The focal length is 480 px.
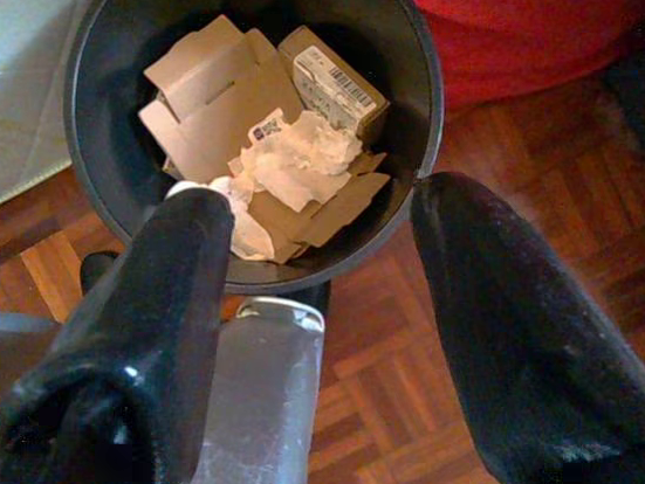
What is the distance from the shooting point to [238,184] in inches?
19.14

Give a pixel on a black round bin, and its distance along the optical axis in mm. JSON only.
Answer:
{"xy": [87, 122], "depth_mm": 388}

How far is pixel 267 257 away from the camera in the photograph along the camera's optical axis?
0.459 metres

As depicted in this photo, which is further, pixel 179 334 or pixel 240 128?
pixel 240 128

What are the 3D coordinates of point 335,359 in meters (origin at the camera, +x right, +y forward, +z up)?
(0.018, 0.658, -0.162)

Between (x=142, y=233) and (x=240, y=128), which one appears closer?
(x=142, y=233)

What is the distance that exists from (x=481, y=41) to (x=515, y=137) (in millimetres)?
246

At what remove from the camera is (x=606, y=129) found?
2.047 feet

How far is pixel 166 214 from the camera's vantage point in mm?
80

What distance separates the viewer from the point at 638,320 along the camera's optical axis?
640 millimetres

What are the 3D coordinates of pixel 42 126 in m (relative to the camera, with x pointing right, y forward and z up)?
(-0.312, 0.521, 0.129)

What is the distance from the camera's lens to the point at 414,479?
0.653 metres

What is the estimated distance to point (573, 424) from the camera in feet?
0.188

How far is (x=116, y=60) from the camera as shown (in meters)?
0.407

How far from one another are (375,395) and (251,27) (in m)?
0.487

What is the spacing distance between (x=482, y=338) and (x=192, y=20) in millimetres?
456

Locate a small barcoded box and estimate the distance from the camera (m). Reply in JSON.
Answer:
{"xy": [331, 80], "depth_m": 0.469}
